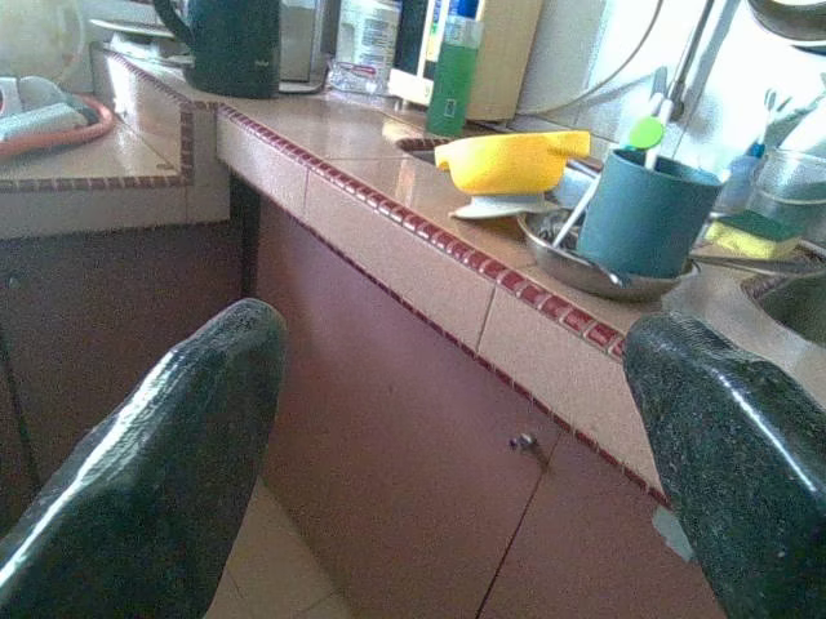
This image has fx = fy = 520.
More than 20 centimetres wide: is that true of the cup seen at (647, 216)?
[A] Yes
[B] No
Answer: B
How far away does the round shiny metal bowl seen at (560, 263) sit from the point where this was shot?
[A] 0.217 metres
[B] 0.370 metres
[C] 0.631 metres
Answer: B
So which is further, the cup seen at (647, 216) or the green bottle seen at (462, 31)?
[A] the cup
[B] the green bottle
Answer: B
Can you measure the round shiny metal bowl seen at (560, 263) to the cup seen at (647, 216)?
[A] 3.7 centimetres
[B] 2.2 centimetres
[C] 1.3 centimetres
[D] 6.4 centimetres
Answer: D
